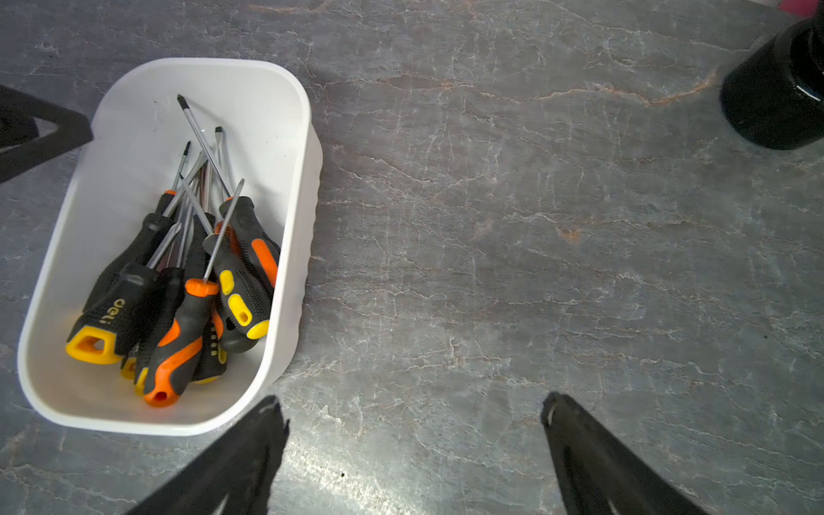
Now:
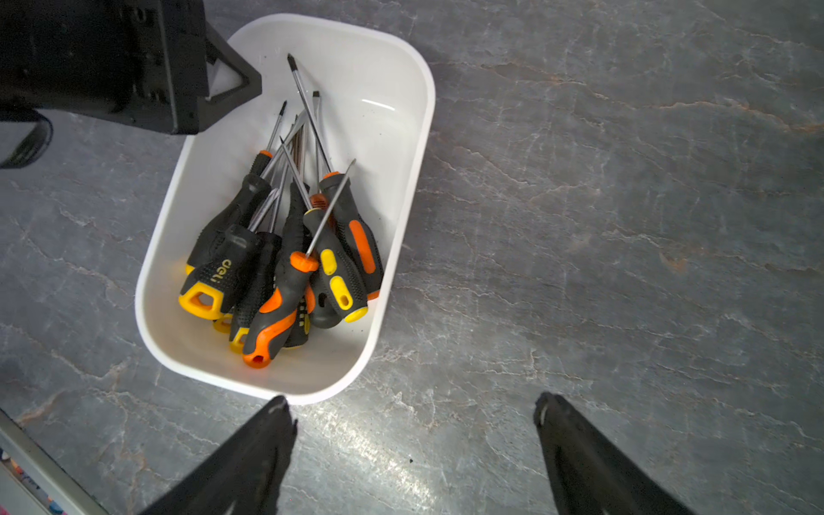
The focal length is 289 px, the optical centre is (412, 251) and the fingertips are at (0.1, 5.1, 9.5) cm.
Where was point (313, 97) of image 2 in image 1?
[216, 132]
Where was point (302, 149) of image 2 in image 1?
[207, 182]
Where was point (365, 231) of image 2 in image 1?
[270, 247]
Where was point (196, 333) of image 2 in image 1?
[99, 384]
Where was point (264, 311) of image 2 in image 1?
[162, 344]
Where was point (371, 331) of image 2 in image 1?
[267, 343]
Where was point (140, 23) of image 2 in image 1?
out of view
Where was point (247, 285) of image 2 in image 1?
[149, 323]
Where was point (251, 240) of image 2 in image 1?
[148, 277]
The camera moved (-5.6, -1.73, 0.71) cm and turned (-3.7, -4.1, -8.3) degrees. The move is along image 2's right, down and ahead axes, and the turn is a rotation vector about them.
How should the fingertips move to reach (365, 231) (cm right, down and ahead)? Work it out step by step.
Match in image 1: (270, 247)
Lens distortion: small
Corrected for the turn = (270, 247) rotated by (3.7, 4.1, 8.3) degrees = (297, 210)
Disparity in x = 297 - 365 = -68 px
Pixels from centre = 297 - 412 = -115 px
Depth = (focal length · move right - pixels from centre · move ahead) / disparity = (289 · (-5.6) - (-115) · 0.71) / (-68) = (-1618.4 - (-81.65)) / (-68) = -1536.75 / (-68) = 22.6 cm
Right of the camera = (x - centre x) · depth / focal length = (365 - 412) · 22.6 / 289 = -3.7 cm
Down from the camera = (y - centre y) · depth / focal length = (231 - 251) · 22.6 / 289 = -1.6 cm
Offset = (right, down, depth) - fingertips = (-3.7, -1.6, 22.6) - (0.1, 5.1, 9.5) = (-3.8, -6.7, 13.1) cm
Would the fingertips close on that exact spot? no
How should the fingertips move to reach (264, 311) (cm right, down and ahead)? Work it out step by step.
Match in image 1: (162, 344)
Lens distortion: small
Corrected for the turn = (162, 344) rotated by (3.7, 4.1, 8.3) degrees = (191, 286)
Disparity in x = 191 - 264 = -73 px
Pixels from centre = 191 - 412 = -221 px
Depth = (focal length · move right - pixels from centre · move ahead) / disparity = (289 · (-5.6) - (-221) · 0.71) / (-73) = (-1618.4 - (-156.91)) / (-73) = -1461.49 / (-73) = 20.0 cm
Right of the camera ≈ -10.2 cm
Down from the camera ≈ 3.9 cm
Offset = (right, down, depth) - fingertips = (-10.2, 3.9, 20.0) - (0.1, 5.1, 9.5) = (-10.3, -1.2, 10.5) cm
Would the fingertips close on that exact spot? no
